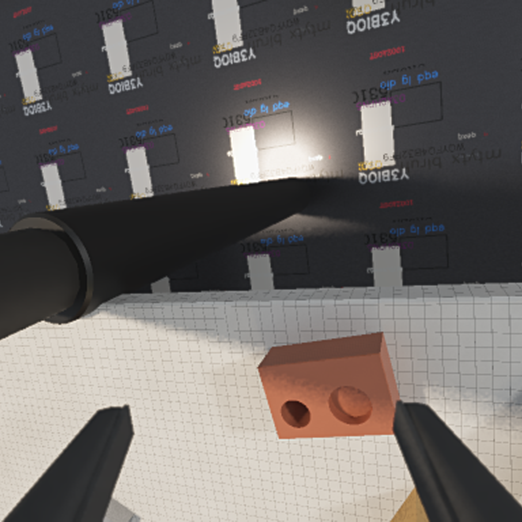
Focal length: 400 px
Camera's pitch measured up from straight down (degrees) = 24 deg
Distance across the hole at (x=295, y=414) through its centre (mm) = 19mm
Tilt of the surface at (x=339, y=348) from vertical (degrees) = 0 deg
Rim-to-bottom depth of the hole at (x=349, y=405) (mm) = 9mm
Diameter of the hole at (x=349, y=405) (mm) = 25mm
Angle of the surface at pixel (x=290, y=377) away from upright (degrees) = 90 deg
